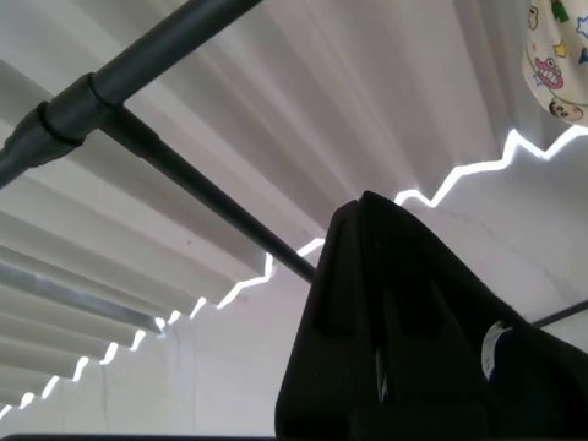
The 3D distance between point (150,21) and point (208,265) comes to 3.1 ft.
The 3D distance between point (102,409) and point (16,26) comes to 5.0 ft.
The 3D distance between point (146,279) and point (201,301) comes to 0.9 ft.
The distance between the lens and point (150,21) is 2.5 ft.
